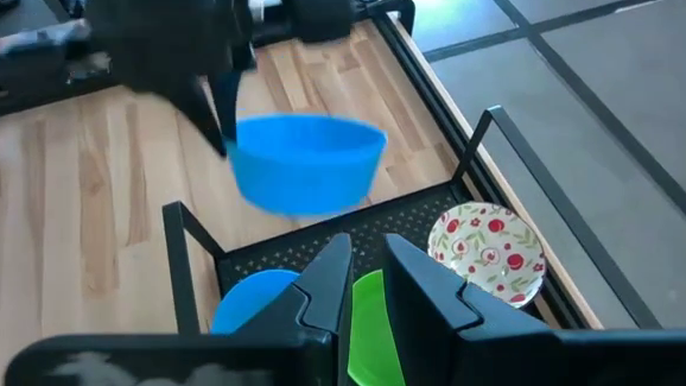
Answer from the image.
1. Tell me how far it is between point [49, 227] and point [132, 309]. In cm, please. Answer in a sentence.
The segment joining point [49, 227] and point [132, 309] has a length of 16.9 cm.
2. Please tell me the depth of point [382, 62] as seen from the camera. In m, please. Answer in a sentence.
Along the camera's viewing axis, point [382, 62] is 0.615 m out.
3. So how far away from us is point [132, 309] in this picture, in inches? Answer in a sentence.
Along the camera's viewing axis, point [132, 309] is 17.0 in out.
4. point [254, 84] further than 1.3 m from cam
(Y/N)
N
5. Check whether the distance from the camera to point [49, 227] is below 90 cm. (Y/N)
Y
